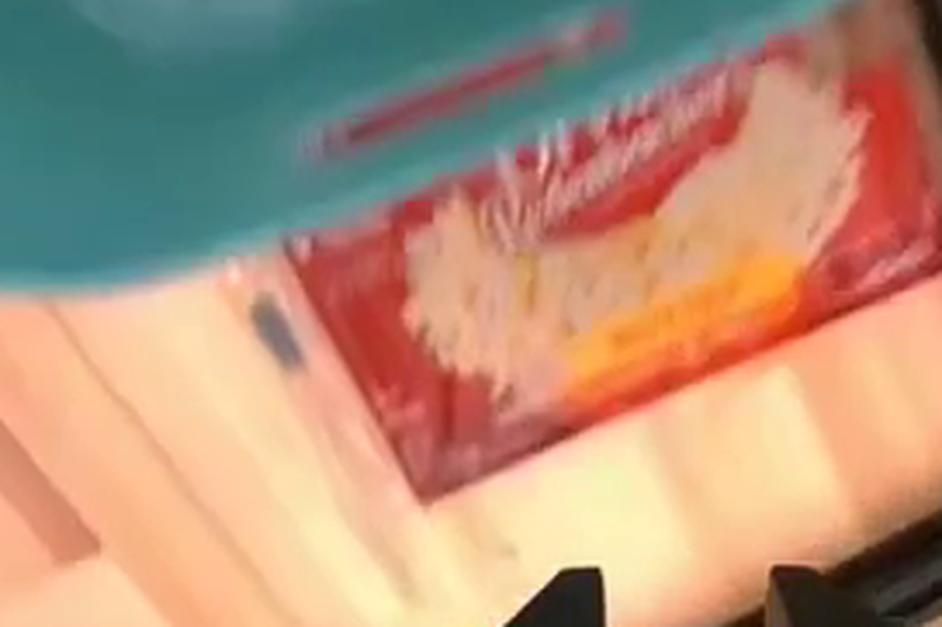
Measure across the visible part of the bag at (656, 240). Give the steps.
Physical span: about 16.8 cm
Endpoints: (353, 378), (940, 112)
Apparent span = sqrt((940 - 353)^2 + (378 - 112)^2) = 644 px
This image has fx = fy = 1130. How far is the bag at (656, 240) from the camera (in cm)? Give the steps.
Depth = focal length * physical span / apparent span = 1130 * 16.8 / 644 = 29.5 cm
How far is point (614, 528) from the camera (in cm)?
32.8
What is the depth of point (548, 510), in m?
0.321
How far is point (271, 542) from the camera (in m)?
0.307
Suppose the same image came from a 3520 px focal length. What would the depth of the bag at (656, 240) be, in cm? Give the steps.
Depth = focal length * physical span / apparent span = 3520 * 16.8 / 644 = 91.8 cm
